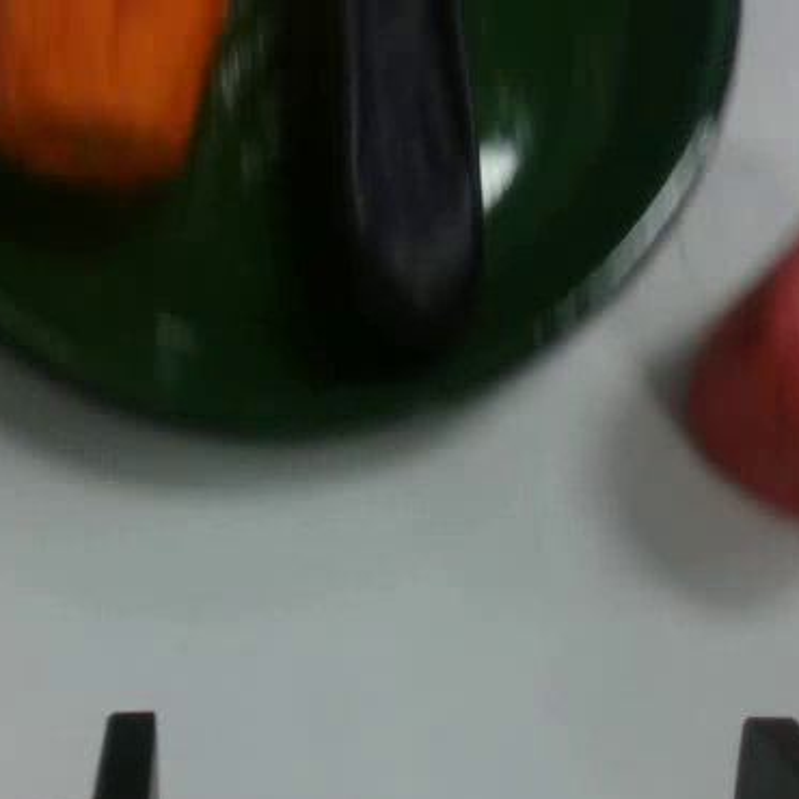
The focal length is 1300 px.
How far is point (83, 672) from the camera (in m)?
0.332
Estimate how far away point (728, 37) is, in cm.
32.3
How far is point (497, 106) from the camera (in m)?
0.343
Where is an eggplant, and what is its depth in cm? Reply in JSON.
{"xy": [383, 65], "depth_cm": 30.1}
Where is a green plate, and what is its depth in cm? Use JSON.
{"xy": [175, 303], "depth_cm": 33.5}
